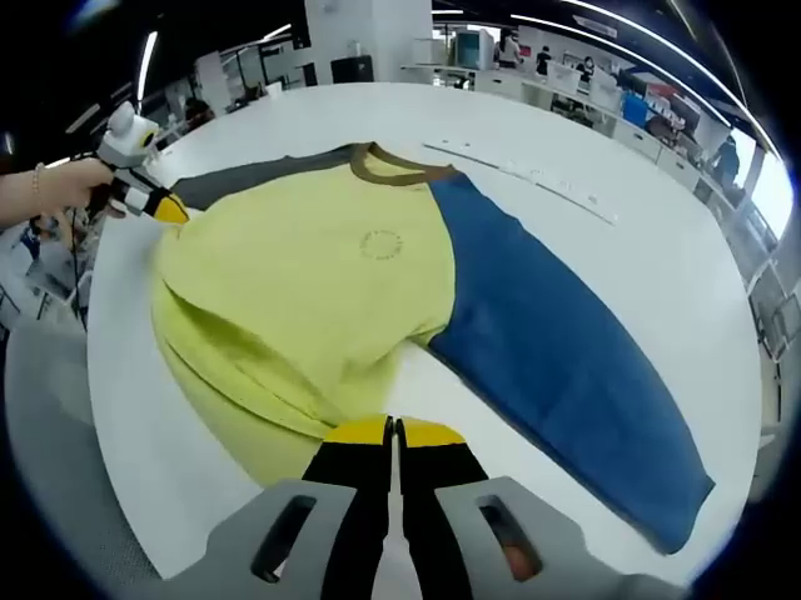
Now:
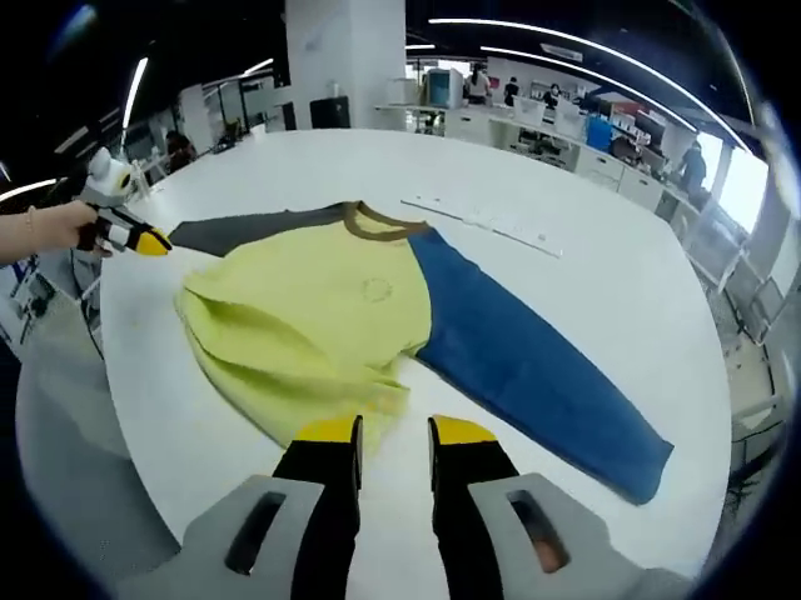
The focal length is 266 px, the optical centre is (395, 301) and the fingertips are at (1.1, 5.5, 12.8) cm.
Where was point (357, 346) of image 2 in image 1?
[352, 320]
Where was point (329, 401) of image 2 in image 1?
[308, 392]
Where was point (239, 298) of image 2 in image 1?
[217, 256]
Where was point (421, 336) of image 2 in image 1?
[440, 316]
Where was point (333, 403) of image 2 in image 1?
[313, 394]
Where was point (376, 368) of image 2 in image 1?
[365, 360]
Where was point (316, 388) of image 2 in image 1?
[293, 371]
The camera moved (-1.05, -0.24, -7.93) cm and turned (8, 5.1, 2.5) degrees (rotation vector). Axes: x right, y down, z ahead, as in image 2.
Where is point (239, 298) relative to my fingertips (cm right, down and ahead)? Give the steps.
Match in image 1: (217, 256)
Lens distortion: too large to triangulate
Depth ≈ 26.7 cm
Right of the camera ≈ -17.8 cm
Down from the camera ≈ -0.4 cm
From the fingertips = (right, down, depth) − fingertips = (-17.8, -0.4, 26.7) − (1.1, 5.5, 12.8) = (-18.9, -5.9, 13.9) cm
Would the fingertips close on that exact spot? no
